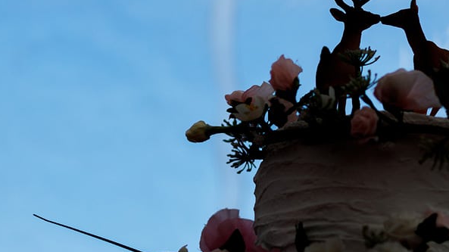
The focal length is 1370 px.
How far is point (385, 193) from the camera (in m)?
0.782
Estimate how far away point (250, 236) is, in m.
0.807
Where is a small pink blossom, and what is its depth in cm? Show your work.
Location: (407, 91)
Edges: (377, 85), (438, 97)
Span in the image = √((438 − 377)² + (97 − 85)²) = 62 px
Actual span ≈ 3.5 cm
Distance from the camera = focal length × actual span / span in the image = 1370 × 3.5 / 62 = 77.3 cm
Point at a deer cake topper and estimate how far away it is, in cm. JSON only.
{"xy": [415, 35], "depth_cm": 84.0}
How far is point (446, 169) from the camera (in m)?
0.794
